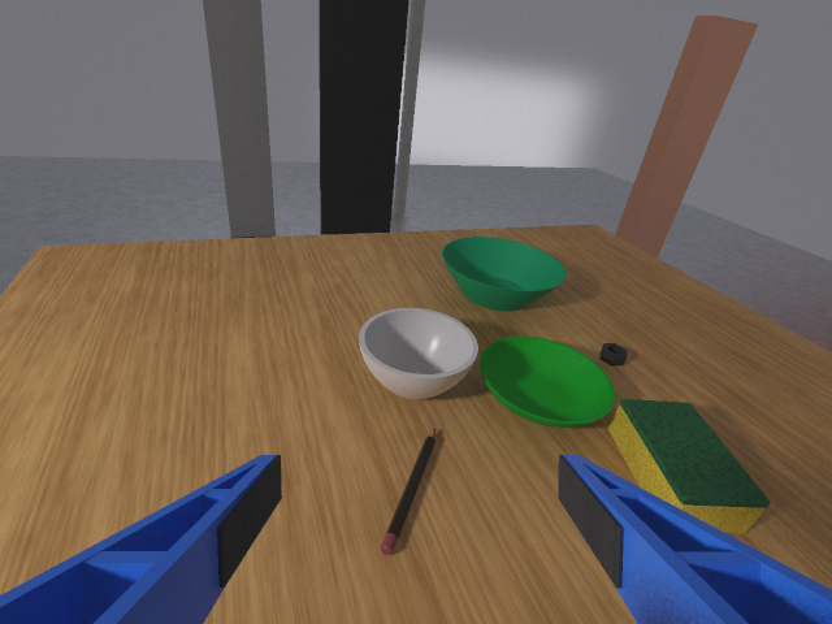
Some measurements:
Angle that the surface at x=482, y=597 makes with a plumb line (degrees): 90
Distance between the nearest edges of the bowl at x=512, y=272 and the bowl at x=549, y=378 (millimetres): 66
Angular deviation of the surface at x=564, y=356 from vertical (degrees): 36
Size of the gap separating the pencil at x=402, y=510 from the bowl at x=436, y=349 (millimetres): 28
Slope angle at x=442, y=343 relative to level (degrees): 60
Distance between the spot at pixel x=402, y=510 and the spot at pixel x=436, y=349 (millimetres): 178
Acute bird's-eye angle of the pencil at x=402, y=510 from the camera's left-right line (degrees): 72
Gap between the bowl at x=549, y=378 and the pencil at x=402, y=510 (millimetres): 62
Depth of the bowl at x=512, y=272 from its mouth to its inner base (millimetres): 48
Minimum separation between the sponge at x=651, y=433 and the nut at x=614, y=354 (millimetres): 97
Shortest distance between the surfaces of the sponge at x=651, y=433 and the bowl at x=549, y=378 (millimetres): 4
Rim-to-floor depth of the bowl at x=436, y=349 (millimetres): 52
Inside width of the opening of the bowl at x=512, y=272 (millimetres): 163
